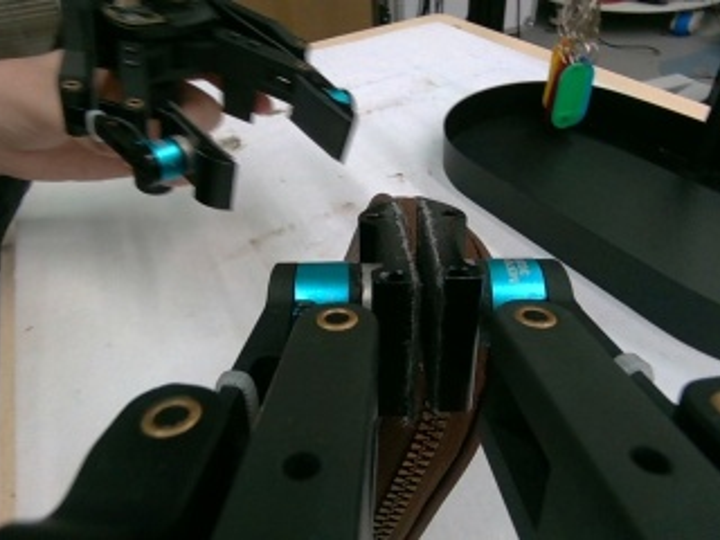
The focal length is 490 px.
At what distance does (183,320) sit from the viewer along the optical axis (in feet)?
0.872

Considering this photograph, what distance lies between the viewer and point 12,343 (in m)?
0.265

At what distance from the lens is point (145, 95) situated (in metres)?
0.189

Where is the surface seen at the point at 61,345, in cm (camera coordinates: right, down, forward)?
(-15.8, 4.0, 26.0)

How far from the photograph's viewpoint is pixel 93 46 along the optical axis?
0.196 metres

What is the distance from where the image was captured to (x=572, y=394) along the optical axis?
0.188ft

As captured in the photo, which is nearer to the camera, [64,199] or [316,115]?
[316,115]

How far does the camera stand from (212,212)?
13.49 inches

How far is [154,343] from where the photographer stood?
0.838 ft

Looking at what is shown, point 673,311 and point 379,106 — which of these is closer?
point 673,311

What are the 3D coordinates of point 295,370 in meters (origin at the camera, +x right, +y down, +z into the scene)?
(-0.008, 0.013, 0.064)

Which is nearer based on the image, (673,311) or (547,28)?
(673,311)

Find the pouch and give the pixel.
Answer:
(394,219)

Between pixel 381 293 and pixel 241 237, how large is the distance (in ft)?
0.804

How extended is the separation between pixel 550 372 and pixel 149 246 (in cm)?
30.5

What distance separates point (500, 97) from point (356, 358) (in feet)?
1.250

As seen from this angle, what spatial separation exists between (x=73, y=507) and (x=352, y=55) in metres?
0.591

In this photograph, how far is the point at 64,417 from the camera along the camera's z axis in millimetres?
225
